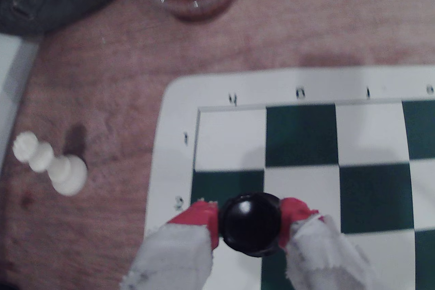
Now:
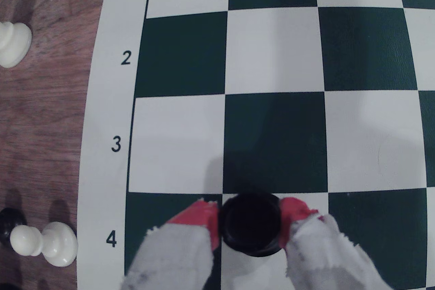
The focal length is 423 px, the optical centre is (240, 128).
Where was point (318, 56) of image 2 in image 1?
[337, 209]
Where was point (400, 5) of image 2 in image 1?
[407, 159]
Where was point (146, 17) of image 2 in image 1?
[195, 168]
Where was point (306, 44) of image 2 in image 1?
[328, 198]
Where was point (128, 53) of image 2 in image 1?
[181, 201]
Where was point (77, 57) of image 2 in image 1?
[133, 198]
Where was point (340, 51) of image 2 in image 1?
[355, 204]
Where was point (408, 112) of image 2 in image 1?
[406, 251]
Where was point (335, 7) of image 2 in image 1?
[352, 164]
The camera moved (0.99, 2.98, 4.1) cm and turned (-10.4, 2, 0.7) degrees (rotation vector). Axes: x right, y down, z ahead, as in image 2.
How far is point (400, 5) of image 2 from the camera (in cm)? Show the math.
Same point in image 1: (407, 159)
Lens distortion: too large to triangulate
Depth ≈ 15.7 cm
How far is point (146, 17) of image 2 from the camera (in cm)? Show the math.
Same point in image 1: (195, 168)
Lens distortion: too large to triangulate
Depth ≈ 17.3 cm
